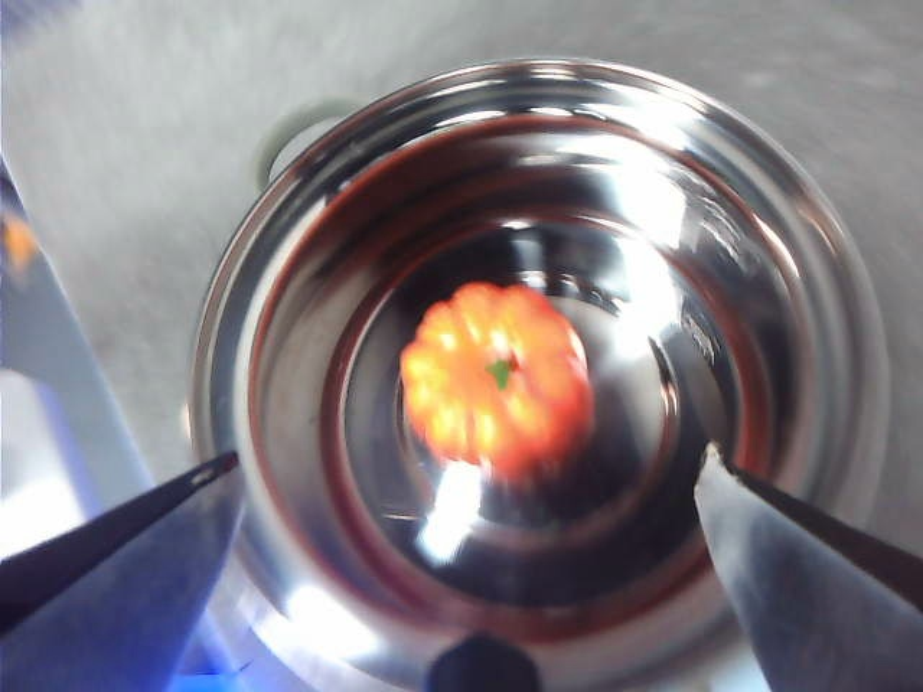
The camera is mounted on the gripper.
- Along the tool's pointing axis, how far past the tip is the pumpkin near column 498, row 379?
Options: 13cm | 24cm
- 13cm
- Gripper needs to go left or right to reach the pumpkin near column 498, row 379?
Options: left | right
- right
